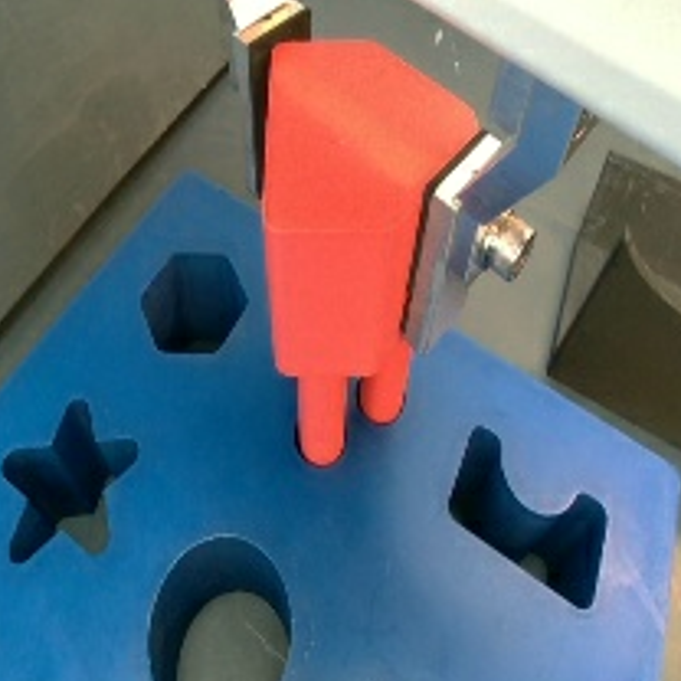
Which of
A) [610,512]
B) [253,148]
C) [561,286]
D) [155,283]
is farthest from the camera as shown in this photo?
[561,286]

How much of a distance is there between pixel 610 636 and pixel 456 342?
0.09 metres

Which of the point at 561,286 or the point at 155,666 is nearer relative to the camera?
the point at 155,666

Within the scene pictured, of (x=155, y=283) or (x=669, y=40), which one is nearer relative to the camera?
(x=669, y=40)

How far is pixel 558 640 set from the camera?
16.3cm

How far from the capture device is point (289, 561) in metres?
0.17

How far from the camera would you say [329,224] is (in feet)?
0.37

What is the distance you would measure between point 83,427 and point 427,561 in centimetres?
13.2

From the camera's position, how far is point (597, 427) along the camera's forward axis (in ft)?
0.65

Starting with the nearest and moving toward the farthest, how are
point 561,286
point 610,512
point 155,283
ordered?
point 610,512 < point 155,283 < point 561,286

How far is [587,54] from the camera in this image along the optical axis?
2.62 inches

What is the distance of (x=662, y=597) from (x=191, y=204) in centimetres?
21.5

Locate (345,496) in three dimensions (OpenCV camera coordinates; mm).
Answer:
(2, 40, 178)

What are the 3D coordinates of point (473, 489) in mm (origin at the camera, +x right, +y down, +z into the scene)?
(54, 46, 213)

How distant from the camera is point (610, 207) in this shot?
0.30m

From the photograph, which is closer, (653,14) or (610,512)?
(653,14)

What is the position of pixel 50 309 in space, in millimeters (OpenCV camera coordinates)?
(-151, -12, 259)

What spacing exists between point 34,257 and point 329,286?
21.2 cm

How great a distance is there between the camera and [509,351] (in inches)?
10.85

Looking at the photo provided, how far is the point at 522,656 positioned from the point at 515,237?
10.2cm

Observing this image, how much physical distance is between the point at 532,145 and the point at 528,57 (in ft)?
0.10

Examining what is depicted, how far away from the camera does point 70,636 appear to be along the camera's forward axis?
149mm

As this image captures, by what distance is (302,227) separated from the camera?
0.11 meters
